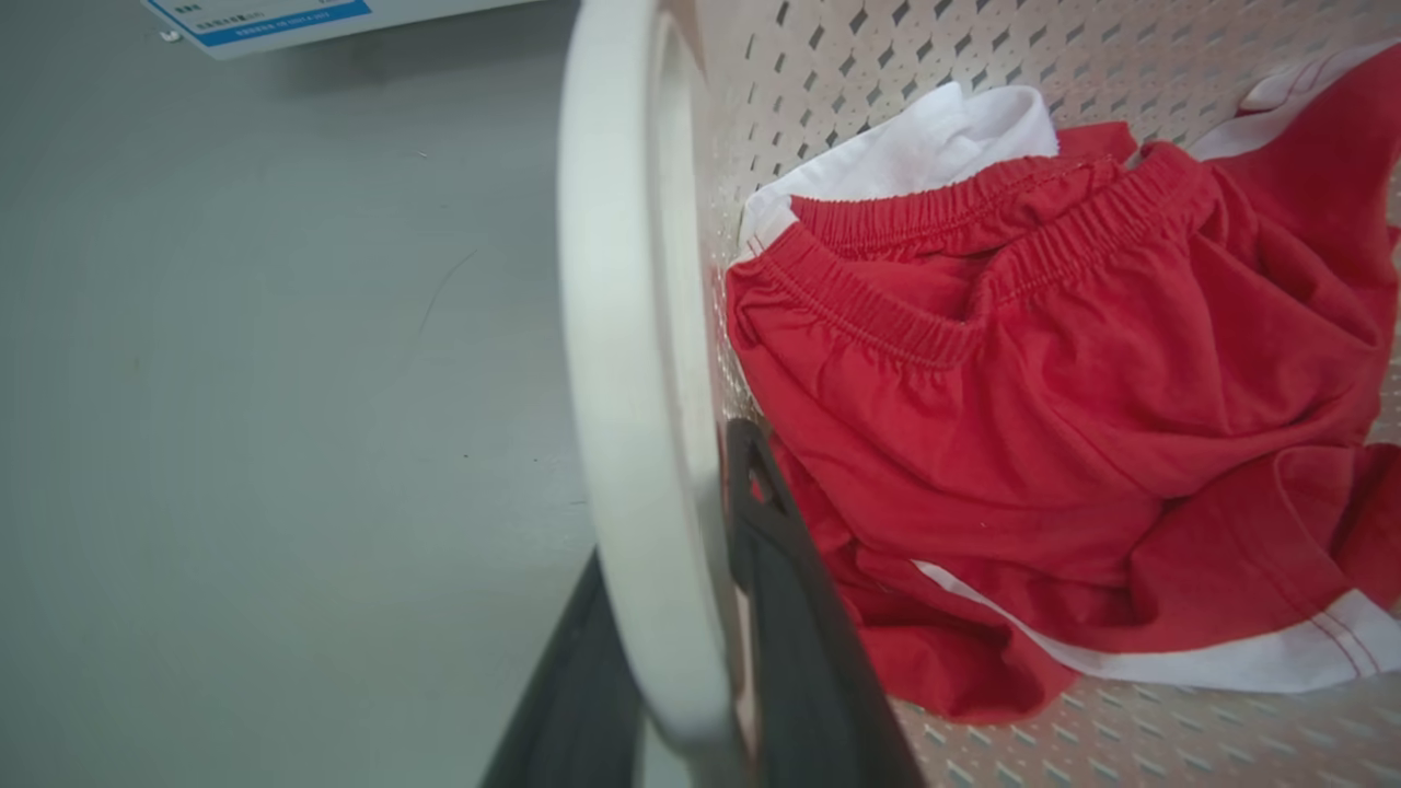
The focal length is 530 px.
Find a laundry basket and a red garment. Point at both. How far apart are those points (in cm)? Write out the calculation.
Laundry basket: pixel (780, 96), depth ~ 15.3 cm
Red garment: pixel (1063, 346), depth ~ 15.0 cm
Offset across the image ~ 10.9 cm
Depth offset = 15.3 - 15.0 = 0.3 cm
Total distance = sqrt(offset across the image**2 + depth offset**2) = sqrt(10.9**2 + 0.3**2) = 10.9 cm
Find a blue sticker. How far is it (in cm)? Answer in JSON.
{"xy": [231, 31], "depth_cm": 19.2}
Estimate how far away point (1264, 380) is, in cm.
14.5
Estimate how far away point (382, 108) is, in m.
0.23
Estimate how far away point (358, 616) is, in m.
0.21
